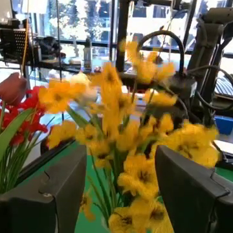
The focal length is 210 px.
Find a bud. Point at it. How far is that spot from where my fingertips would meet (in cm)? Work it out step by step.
Where the fingertips would meet: at (122, 155), depth: about 11.0 cm
Bud: at (10, 87), depth: about 28.3 cm
Forward = object depth - fingertip depth = 28.3 - 11.0 = 17.3 cm
Right of the fingertips: about -13.5 cm
Down from the fingertips: about -6.1 cm
Total distance = sqrt(forward^2 + right^2 + down^2) = sqrt(17.3^2 + (-13.5)^2 + (-6.1)^2) = 22.8 cm
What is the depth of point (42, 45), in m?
2.643
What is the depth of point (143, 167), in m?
0.154
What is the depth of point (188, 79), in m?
0.361
